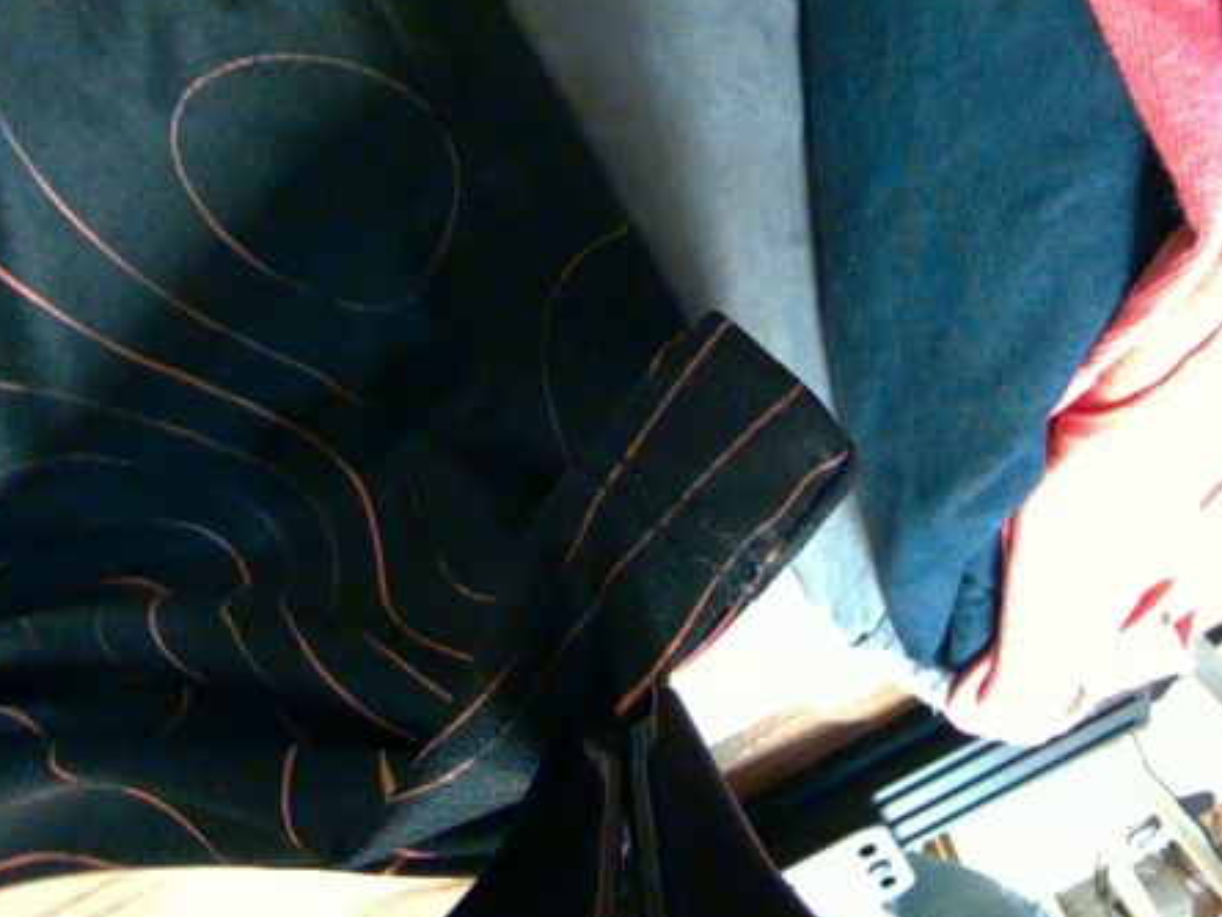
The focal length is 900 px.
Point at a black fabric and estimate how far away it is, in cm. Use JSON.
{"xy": [992, 191], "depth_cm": 12.0}
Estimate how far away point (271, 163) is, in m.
0.133
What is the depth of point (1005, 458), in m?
0.149
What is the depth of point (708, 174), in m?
0.138
